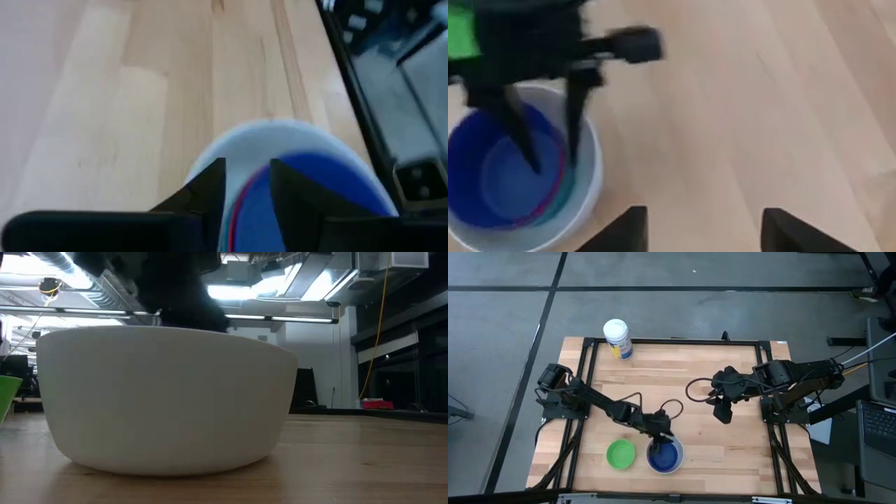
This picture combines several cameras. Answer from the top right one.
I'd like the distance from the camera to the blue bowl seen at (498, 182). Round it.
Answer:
About 44 centimeters
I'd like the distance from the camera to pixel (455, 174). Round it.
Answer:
About 42 centimeters
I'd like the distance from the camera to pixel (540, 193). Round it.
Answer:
About 43 centimeters
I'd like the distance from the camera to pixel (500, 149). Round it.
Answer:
About 45 centimeters
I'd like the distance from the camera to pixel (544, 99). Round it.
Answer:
About 43 centimeters
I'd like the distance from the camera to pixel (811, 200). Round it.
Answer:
About 41 centimeters
